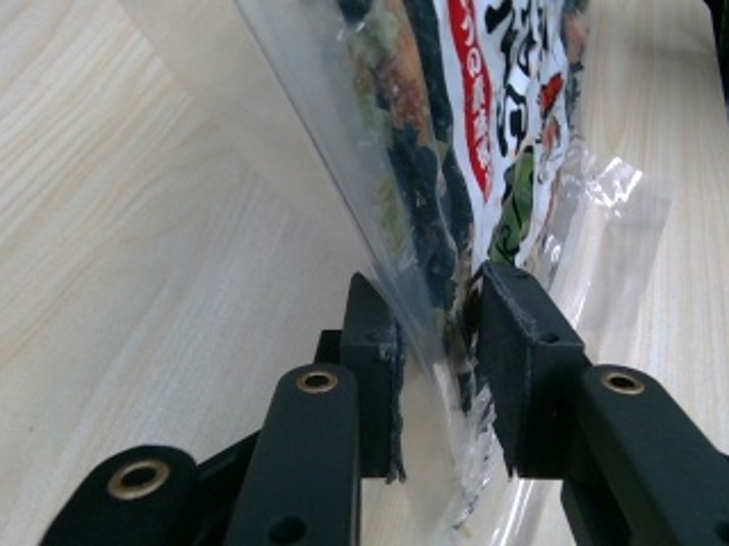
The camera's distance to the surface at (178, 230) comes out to 19.2 centimetres.
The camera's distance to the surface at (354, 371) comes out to 7.6 centimetres.
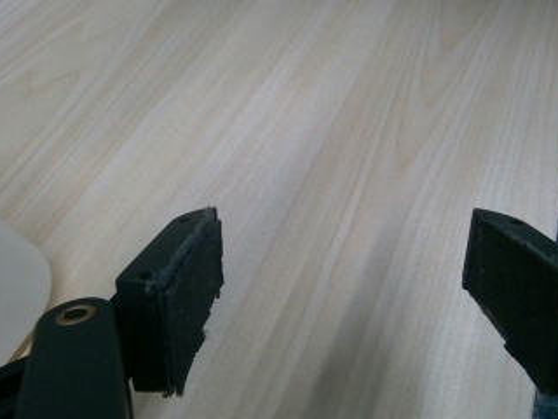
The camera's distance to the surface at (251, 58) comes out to 19.8 centimetres.
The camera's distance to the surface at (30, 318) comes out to 13.4 centimetres.
